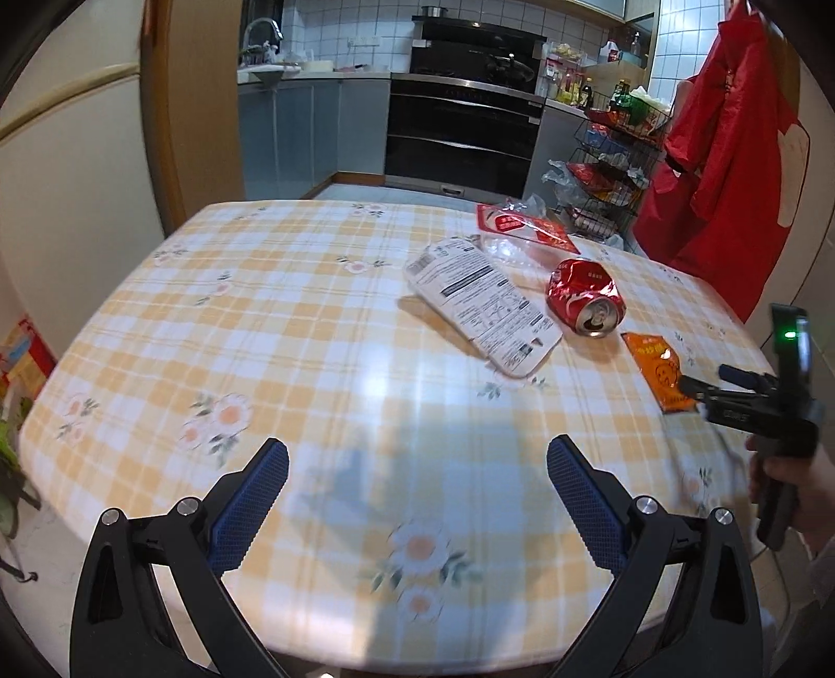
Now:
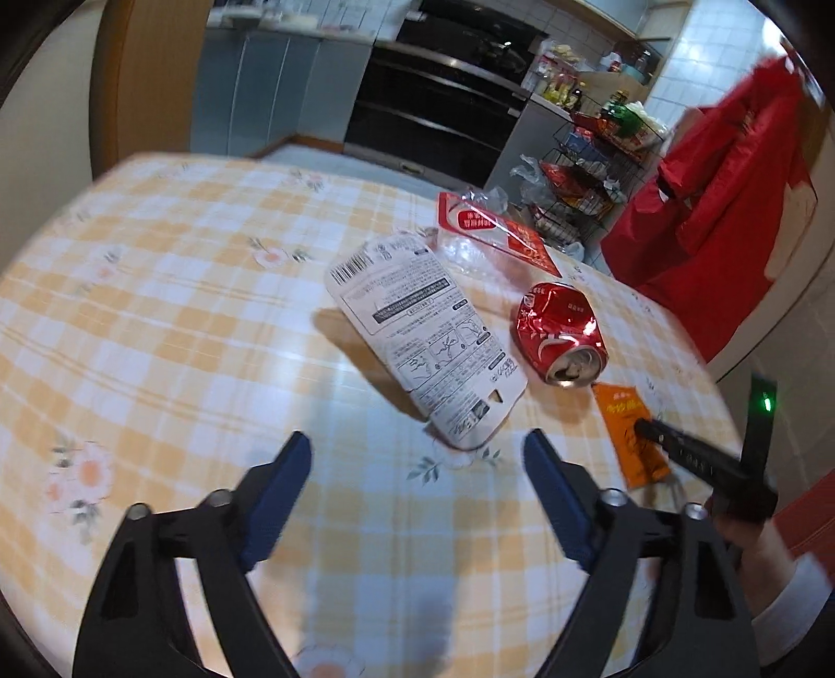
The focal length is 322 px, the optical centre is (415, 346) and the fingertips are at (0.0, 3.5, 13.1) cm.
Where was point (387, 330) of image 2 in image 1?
[452, 301]
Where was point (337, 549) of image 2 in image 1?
[428, 444]
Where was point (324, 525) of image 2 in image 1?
[418, 428]
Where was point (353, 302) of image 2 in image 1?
[425, 285]
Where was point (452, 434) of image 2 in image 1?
[507, 366]
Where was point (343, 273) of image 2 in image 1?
[415, 267]
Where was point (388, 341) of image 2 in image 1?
[453, 308]
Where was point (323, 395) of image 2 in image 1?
[412, 347]
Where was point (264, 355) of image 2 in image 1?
[366, 327]
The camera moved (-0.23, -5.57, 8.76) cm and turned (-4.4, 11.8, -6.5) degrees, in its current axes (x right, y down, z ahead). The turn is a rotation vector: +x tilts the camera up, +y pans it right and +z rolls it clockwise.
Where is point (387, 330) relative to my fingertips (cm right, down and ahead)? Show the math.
Match in image 1: (452, 301)
Lens distortion: small
Without the rotation = (452, 301) rotated by (4.4, -11.8, 6.5) degrees = (392, 276)
Shift in y = 276 - 330 = -54 px
Pixels from centre = 276 - 346 = -70 px
Depth = (focal length × move down - pixels from centre × move ahead) / shift = (322 × (-5.57) - (-70) × 8.76) / (-54) = (-1793.54 - (-613.2)) / (-54) = -1180.34 / (-54) = 21.9 cm
Right of the camera = (x - centre x) × depth / focal length = (387 - 415) × 21.9 / 322 = -1.9 cm
Down from the camera = (y - centre y) × depth / focal length = (330 - 346) × 21.9 / 322 = -1.1 cm
From the fingertips = (right, down, depth) - fingertips = (-1.9, -1.1, 21.9) - (0.0, 3.5, 13.1) = (-1.9, -4.6, 8.8) cm
Is that point where the fingertips would close? no
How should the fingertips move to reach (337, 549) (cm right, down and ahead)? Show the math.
Match in image 1: (428, 444)
Lens distortion: too large to triangulate
Estimated depth ≈ 14.1 cm
Right of the camera ≈ -4.1 cm
Down from the camera ≈ 10.7 cm
From the fingertips = (right, down, depth) - fingertips = (-4.1, 10.7, 14.1) - (0.0, 3.5, 13.1) = (-4.1, 7.2, 1.0) cm
Is that point where the fingertips would close? no
